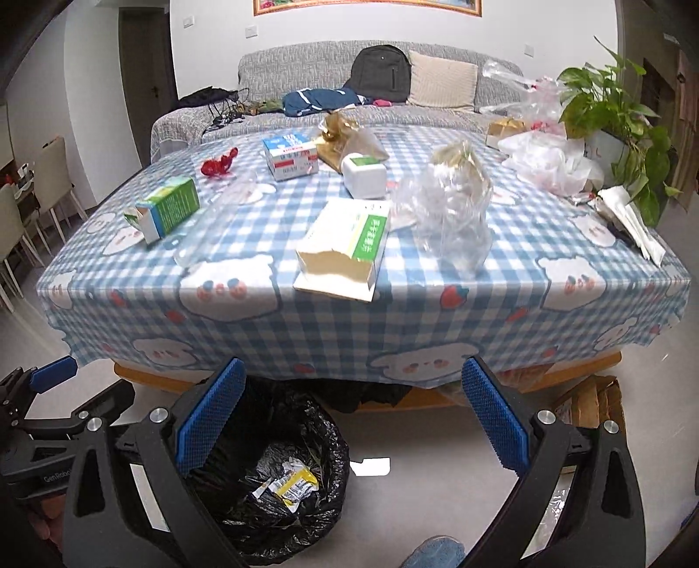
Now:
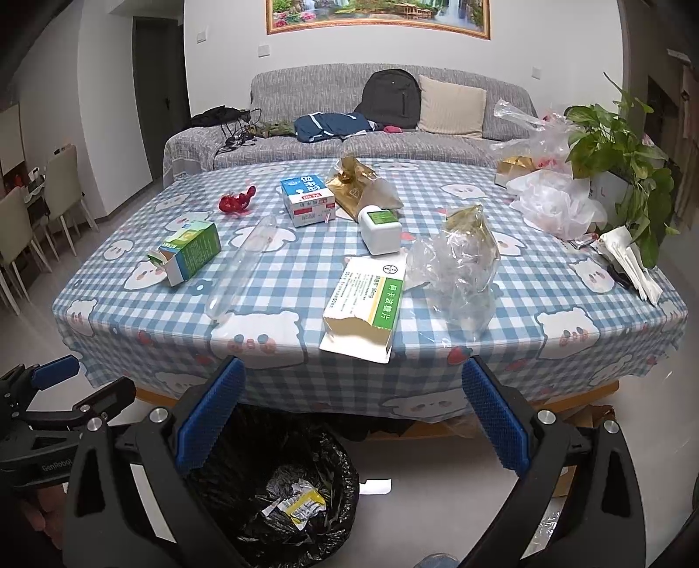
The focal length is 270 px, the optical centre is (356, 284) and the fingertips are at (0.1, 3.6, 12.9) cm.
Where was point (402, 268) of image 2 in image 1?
[387, 206]
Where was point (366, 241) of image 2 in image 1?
[349, 188]
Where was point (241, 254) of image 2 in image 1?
[219, 208]
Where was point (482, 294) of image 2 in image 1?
[475, 227]
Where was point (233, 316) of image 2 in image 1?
[205, 265]
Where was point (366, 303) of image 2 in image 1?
[346, 236]
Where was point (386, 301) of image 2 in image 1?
[368, 235]
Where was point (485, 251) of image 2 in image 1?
[476, 182]
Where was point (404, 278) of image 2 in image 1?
[389, 217]
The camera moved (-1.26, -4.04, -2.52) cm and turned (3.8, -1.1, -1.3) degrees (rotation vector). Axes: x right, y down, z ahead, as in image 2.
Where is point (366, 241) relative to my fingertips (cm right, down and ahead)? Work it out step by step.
In image 1: (349, 188)
Lens distortion: too large to triangulate
Depth ≈ 33.3 cm
Right of the camera = (x − centre x) × depth ÷ focal length = (366 − 356) × 33.3 ÷ 270 = 1.2 cm
Down from the camera = (y − centre y) × depth ÷ focal length = (241 − 284) × 33.3 ÷ 270 = -5.3 cm
Offset = (right, down, depth) − fingertips = (1.2, -5.3, 33.3) − (0.1, 3.6, 12.9) = (1.1, -8.9, 20.4) cm
Would closing now pinch that exact spot? no
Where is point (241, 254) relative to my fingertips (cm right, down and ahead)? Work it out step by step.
In image 1: (219, 208)
Lens distortion: too large to triangulate
Depth ≈ 32.4 cm
Right of the camera ≈ -14.8 cm
Down from the camera ≈ -3.8 cm
Offset = (right, down, depth) − fingertips = (-14.8, -3.8, 32.4) − (0.1, 3.6, 12.9) = (-14.9, -7.4, 19.5) cm
Would closing now pinch that exact spot? no
